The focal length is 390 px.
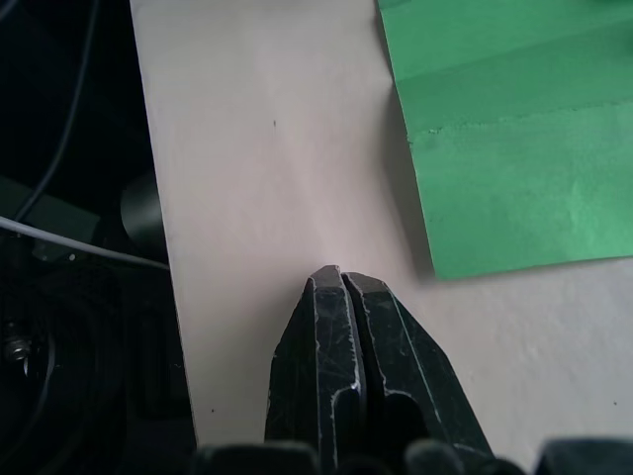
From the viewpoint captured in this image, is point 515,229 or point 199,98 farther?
point 199,98

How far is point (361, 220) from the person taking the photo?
11.5 cm

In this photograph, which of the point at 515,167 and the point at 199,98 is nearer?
the point at 515,167

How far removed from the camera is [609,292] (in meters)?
0.093

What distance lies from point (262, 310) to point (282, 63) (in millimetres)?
95

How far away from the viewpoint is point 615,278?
0.307 ft

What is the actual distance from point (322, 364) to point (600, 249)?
79mm

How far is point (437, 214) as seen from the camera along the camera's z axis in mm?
104

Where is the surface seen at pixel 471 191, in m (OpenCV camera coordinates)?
(0.042, -0.012, 0.105)

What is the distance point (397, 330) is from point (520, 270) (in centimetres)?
5.0

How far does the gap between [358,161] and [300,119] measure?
2.8 centimetres

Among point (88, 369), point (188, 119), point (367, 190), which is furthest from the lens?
point (88, 369)

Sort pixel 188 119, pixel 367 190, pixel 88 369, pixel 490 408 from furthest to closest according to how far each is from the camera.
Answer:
1. pixel 88 369
2. pixel 188 119
3. pixel 367 190
4. pixel 490 408

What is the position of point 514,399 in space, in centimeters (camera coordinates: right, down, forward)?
(4.7, 3.9, 9.1)

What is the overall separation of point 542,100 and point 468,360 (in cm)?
7.6

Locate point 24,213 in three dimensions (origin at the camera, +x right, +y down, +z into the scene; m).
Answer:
(-0.221, -0.016, 0.288)

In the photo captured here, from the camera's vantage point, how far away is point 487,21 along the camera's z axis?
0.127 meters

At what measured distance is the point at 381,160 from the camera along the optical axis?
122 mm

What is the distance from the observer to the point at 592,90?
0.108m

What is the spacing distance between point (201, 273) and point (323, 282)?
0.053 metres

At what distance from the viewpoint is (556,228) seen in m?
0.098

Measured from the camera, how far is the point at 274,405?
6.2 cm

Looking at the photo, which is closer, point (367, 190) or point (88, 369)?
point (367, 190)
